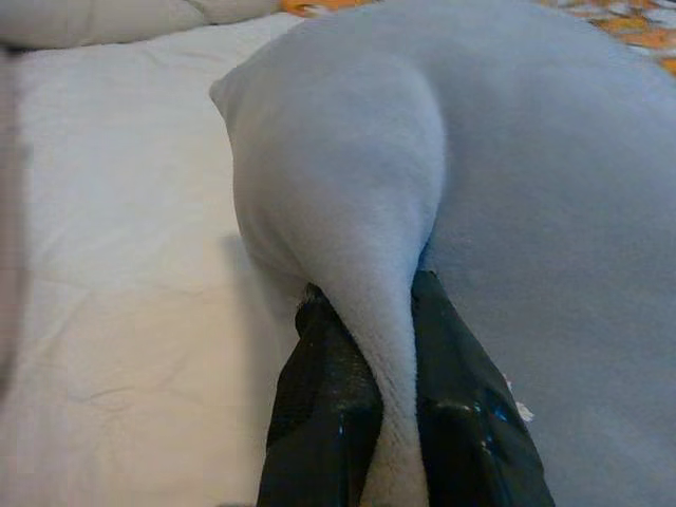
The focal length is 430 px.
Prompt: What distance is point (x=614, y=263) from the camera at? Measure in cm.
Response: about 9.7 centimetres

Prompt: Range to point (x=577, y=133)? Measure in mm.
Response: about 111 millimetres

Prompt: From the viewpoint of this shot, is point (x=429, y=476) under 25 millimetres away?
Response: nope

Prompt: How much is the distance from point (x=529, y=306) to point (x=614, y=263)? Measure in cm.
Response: about 2.2 centimetres

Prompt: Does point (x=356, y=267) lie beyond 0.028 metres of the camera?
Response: yep

